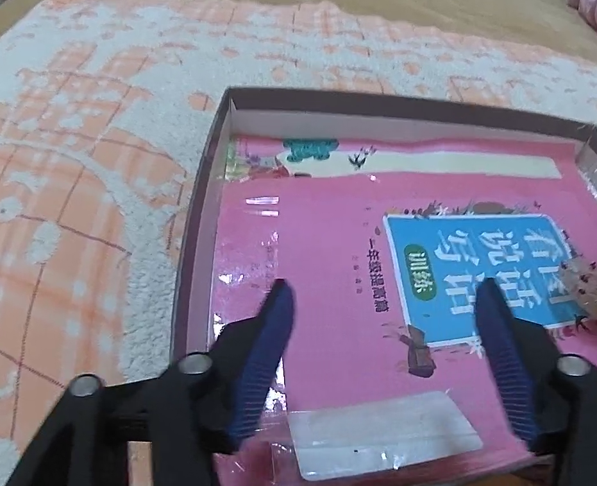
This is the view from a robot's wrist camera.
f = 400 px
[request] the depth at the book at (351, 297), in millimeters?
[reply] The book at (351, 297) appears at a camera distance of 192 mm.
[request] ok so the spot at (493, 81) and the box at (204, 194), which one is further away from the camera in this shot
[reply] Comparing the spot at (493, 81) with the box at (204, 194), the object at greater depth is the spot at (493, 81).
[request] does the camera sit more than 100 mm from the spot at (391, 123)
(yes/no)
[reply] yes
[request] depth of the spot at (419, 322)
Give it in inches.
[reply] The distance between the lens and the spot at (419, 322) is 7.2 in.
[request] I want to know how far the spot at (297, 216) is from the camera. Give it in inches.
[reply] The depth of the spot at (297, 216) is 8.8 in.
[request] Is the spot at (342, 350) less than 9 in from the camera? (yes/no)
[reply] yes
